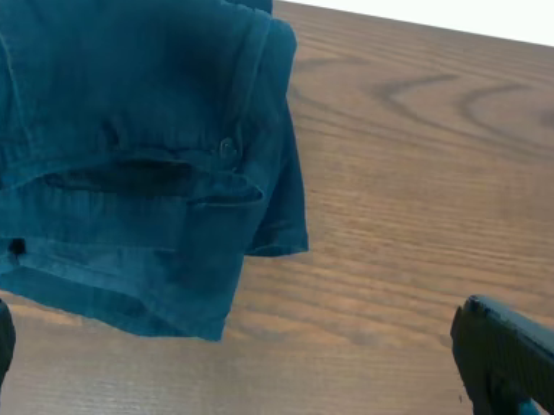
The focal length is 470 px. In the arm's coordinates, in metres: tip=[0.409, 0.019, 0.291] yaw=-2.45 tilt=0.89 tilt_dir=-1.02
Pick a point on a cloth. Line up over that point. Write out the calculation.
Cloth: pixel (108, 179)
Going straight down, the gripper lands at: (164, 355)
Gap right in the picture ~ -0.053 m
Gap up in the picture ~ 0.121 m
Picture right, in the arm's axes = (cos(yaw), sin(yaw)) = (cos(-2.45), sin(-2.45)) = (-0.770, -0.638)
Picture up, in the arm's axes = (-sin(yaw), cos(yaw)) = (0.638, -0.770)
Move = gap right * picture right + gap up * picture up = -0.053 * (-0.770, -0.638) + 0.121 * (0.638, -0.770) = (0.118, -0.059) m
New position = tip + move = (0.409, 0.019) + (0.118, -0.059) = (0.527, -0.040) m
Length of the move = sqrt(0.118**2 + (-0.059)**2) = 0.132 m
Lined up before moving (within 0.02 m)? 0.132 >= 0.02, so no
